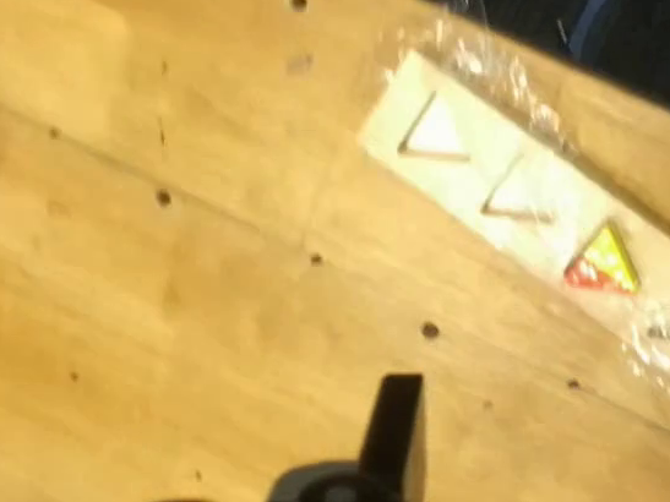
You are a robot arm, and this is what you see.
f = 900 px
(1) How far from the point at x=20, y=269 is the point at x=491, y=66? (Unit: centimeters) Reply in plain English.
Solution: distance from the point at x=491, y=66 to the point at x=20, y=269 is roughly 30.1 cm
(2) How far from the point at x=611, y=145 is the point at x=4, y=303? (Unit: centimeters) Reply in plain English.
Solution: distance from the point at x=4, y=303 to the point at x=611, y=145 is roughly 36.4 cm
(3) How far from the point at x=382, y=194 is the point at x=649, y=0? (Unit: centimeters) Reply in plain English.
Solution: distance from the point at x=649, y=0 to the point at x=382, y=194 is roughly 98.9 cm
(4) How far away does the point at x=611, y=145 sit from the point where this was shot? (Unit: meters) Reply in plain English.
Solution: The estimated depth of the point at x=611, y=145 from the camera is 0.393 m.
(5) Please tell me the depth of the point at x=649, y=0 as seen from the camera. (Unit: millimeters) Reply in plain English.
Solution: The point at x=649, y=0 is at a depth of 1268 mm.
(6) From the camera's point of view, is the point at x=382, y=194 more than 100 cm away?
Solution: No
